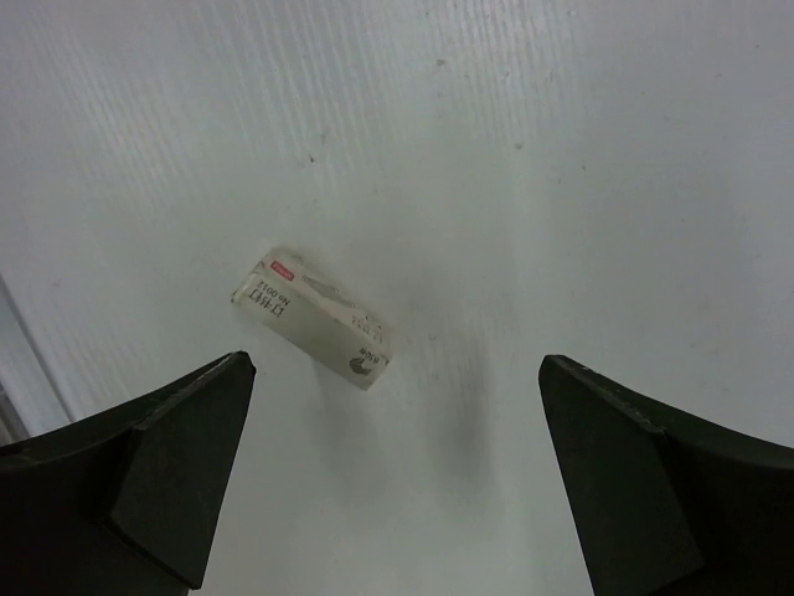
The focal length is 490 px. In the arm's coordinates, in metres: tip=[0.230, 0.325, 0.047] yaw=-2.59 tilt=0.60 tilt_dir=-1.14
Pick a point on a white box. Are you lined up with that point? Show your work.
White box: pixel (293, 298)
Going straight down, the gripper lands at: (389, 344)
Error right in the picture ≈ -0.031 m
Error up in the picture ≈ 0.019 m
Picture right, in the arm's axes = (cos(yaw), sin(yaw)) = (cos(-2.59), sin(-2.59)) = (-0.852, -0.524)
Picture up, in the arm's axes = (-sin(yaw), cos(yaw)) = (0.524, -0.852)
Move = error right · picture right + error up · picture up = -0.031 · (-0.852, -0.524) + 0.019 · (0.524, -0.852) = (0.036, 0.000) m
New position = tip + move = (0.230, 0.325) + (0.036, 0.000) = (0.266, 0.325) m
Distance to move = √(0.036² + 0.000²) = 0.036 m
Lined up (within 0.02 m)? 0.036 ≥ 0.02, so no
